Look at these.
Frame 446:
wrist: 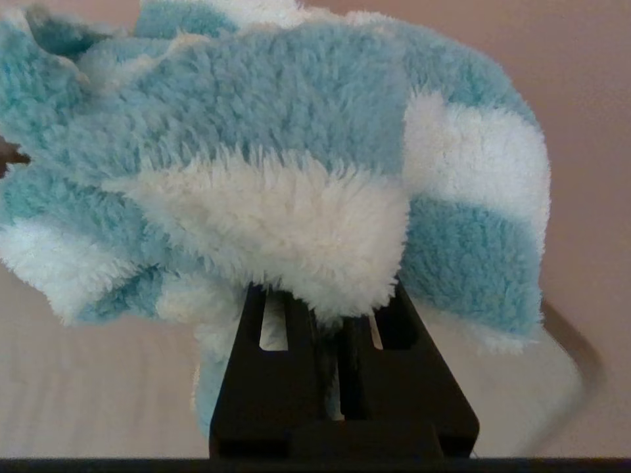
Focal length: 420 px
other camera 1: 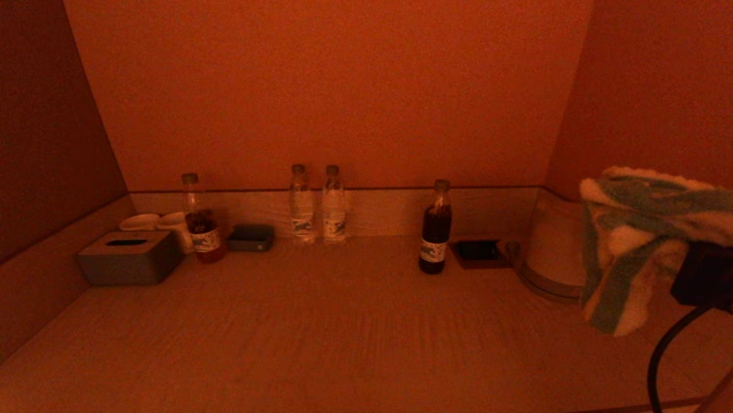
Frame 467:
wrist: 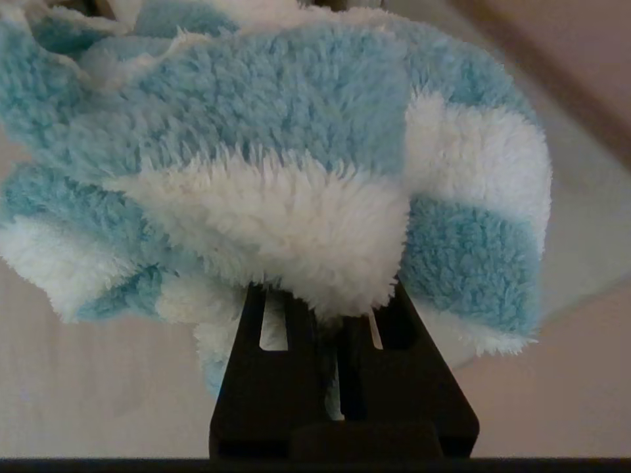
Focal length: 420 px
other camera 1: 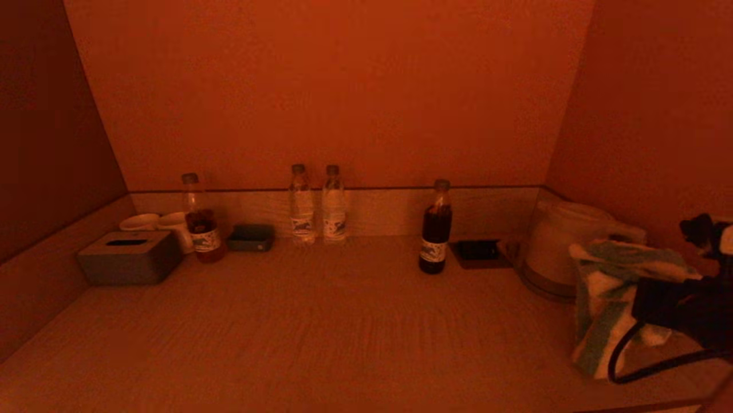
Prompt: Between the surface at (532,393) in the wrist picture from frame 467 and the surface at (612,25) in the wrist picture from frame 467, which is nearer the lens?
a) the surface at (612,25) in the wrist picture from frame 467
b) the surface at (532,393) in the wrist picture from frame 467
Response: a) the surface at (612,25) in the wrist picture from frame 467

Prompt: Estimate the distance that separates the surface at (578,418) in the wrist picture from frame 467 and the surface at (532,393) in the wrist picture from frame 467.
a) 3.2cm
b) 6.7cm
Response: a) 3.2cm

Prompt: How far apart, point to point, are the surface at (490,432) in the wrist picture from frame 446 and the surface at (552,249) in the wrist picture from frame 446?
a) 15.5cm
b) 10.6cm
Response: a) 15.5cm

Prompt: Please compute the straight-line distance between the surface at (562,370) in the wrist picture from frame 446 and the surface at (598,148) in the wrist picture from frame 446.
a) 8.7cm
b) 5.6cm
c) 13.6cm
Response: c) 13.6cm

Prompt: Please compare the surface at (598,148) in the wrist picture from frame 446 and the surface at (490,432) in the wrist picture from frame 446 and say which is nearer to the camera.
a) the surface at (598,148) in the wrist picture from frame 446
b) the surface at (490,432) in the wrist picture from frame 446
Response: a) the surface at (598,148) in the wrist picture from frame 446

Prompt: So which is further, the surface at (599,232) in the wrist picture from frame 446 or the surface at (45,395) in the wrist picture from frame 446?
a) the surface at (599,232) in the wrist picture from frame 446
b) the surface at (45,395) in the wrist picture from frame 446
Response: b) the surface at (45,395) in the wrist picture from frame 446

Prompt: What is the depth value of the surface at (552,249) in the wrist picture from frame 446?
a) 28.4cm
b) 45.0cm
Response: a) 28.4cm

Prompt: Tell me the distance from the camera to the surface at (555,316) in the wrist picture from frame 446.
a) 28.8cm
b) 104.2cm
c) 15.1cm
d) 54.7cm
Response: a) 28.8cm

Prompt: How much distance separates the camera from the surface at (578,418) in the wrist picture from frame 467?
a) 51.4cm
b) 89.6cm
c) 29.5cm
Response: c) 29.5cm

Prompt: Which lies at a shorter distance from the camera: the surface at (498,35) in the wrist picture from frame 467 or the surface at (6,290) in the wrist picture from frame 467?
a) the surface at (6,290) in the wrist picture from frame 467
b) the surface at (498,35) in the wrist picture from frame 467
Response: b) the surface at (498,35) in the wrist picture from frame 467

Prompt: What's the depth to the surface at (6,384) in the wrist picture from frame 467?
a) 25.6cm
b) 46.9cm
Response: a) 25.6cm

